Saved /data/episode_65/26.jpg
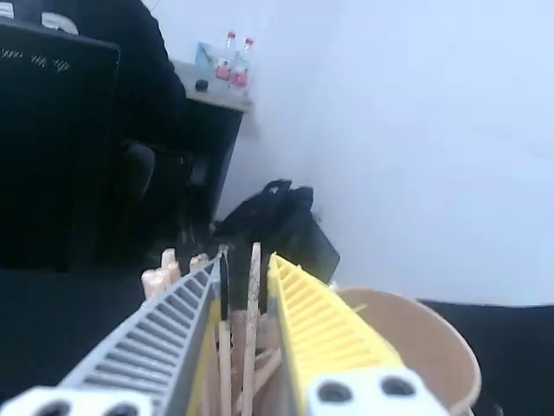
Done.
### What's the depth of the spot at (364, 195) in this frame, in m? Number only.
1.052

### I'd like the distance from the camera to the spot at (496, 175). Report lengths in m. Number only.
0.692

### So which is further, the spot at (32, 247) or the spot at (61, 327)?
spot at (32, 247)

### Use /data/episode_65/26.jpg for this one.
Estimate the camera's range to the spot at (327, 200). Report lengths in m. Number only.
1.229

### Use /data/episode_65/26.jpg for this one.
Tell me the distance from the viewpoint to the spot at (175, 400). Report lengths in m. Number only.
0.079

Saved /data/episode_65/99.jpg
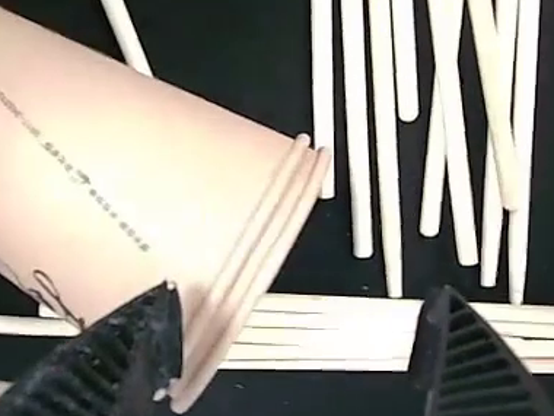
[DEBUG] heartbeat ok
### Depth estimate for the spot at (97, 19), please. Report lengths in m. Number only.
0.185

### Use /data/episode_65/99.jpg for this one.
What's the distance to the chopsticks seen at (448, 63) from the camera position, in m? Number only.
0.198

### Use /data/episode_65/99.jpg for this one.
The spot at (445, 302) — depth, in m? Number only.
0.121

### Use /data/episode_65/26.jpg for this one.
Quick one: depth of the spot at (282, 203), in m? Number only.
1.365

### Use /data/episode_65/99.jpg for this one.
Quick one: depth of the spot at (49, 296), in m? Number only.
0.157

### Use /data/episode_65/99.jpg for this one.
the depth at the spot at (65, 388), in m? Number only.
0.100

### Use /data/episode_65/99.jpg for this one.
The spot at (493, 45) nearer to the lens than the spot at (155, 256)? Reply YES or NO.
NO.

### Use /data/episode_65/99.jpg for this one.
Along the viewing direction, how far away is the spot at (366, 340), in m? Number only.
0.218

